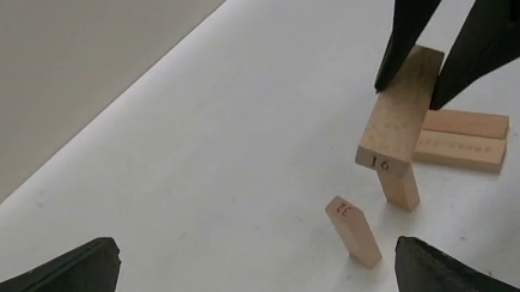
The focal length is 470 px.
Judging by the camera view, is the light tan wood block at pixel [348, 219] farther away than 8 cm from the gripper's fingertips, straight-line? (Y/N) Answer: Y
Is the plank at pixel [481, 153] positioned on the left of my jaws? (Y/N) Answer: N
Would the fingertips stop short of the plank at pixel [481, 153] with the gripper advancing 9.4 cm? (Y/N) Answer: Y
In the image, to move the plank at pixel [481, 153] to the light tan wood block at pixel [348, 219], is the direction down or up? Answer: down
